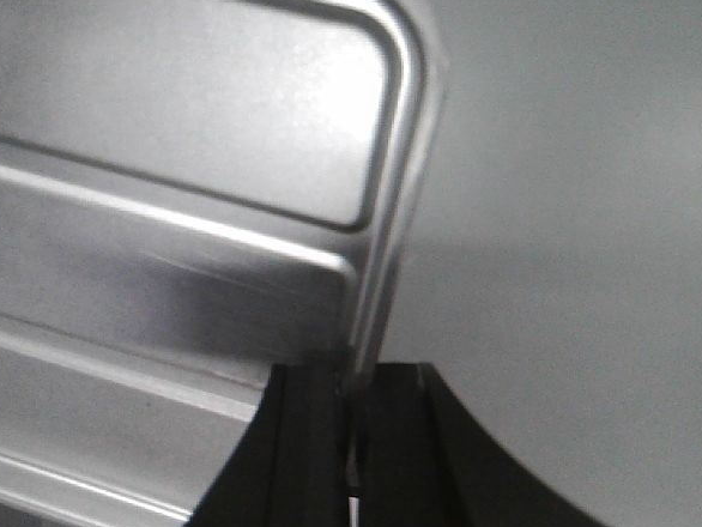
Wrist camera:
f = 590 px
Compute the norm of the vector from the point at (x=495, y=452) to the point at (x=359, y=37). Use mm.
Roughly 72 millimeters in a straight line.

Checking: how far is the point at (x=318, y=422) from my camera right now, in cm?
9.5 centimeters or so.

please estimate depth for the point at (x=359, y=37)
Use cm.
It's about 10.4 centimeters away.

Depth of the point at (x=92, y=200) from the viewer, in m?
Around 0.119 meters.

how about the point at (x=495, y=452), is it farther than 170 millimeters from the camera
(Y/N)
N

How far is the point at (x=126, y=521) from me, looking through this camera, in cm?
Looks like 15.3 centimeters.

